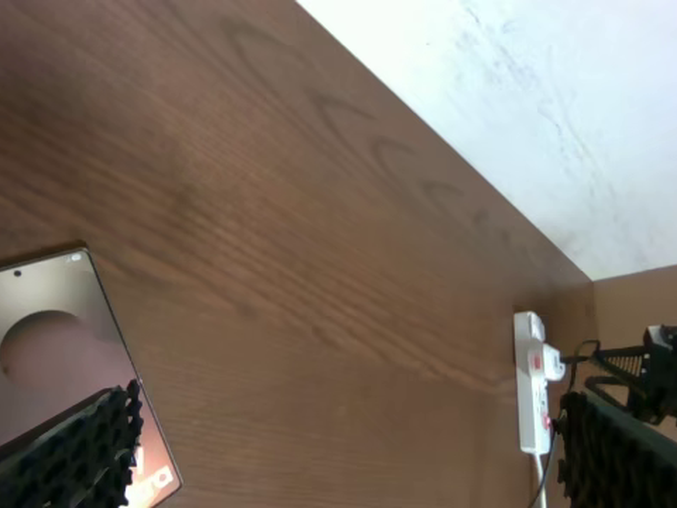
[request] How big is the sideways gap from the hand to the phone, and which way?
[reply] left: 7.2 in
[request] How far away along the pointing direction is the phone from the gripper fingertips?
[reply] 5.4 in
